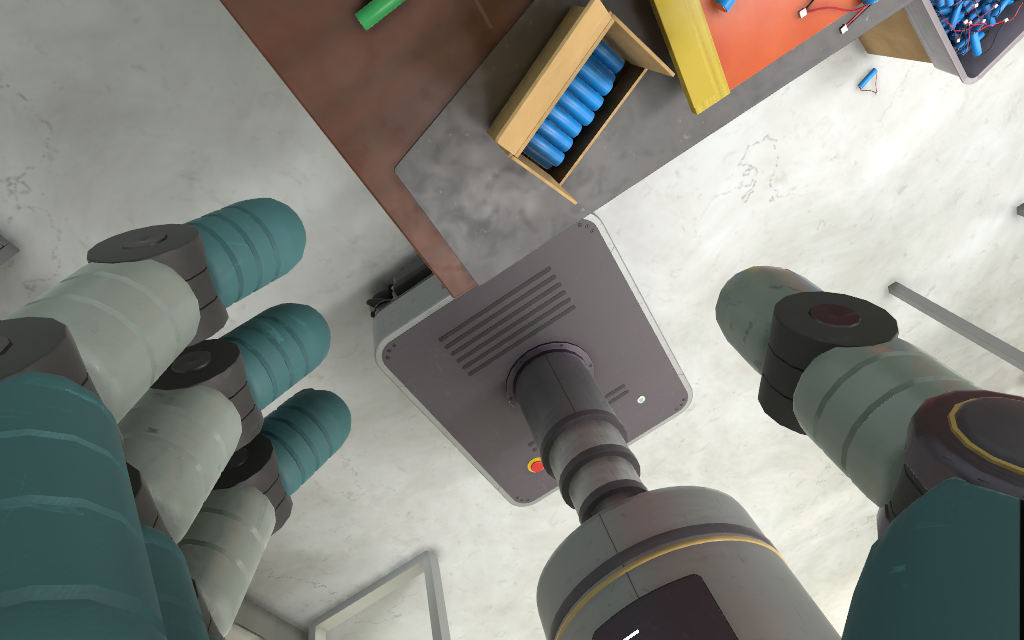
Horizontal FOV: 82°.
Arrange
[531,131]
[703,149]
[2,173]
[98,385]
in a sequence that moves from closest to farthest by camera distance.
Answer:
[98,385] → [531,131] → [2,173] → [703,149]

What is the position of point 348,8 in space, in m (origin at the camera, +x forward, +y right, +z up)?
(0.467, -0.130, 0.247)

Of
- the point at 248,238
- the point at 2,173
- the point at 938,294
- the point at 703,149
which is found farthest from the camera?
the point at 938,294

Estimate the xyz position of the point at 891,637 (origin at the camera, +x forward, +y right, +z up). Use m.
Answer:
(0.087, 0.057, -0.047)

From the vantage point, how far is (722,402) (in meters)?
1.884

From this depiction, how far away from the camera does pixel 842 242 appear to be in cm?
167.5

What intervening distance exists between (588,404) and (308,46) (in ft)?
2.618

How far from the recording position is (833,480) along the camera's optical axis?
88.36 inches

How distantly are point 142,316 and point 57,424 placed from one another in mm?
45

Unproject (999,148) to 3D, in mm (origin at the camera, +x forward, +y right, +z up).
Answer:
(1641, 1362, 479)

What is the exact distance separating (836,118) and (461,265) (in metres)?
1.307

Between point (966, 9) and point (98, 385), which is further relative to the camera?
point (966, 9)

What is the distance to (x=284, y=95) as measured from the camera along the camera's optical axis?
1.155m

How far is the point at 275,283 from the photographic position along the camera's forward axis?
1339 mm

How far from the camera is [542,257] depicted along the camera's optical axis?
3.782ft

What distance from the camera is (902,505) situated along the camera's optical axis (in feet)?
0.415

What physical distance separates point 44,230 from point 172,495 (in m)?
1.364

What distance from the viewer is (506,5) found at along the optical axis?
492 millimetres

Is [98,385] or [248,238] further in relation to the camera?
[248,238]

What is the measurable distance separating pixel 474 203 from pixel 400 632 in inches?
77.60

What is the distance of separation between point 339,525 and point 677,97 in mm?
1599

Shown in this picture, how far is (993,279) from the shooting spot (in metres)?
1.900

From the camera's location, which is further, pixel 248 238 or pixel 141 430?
pixel 248 238
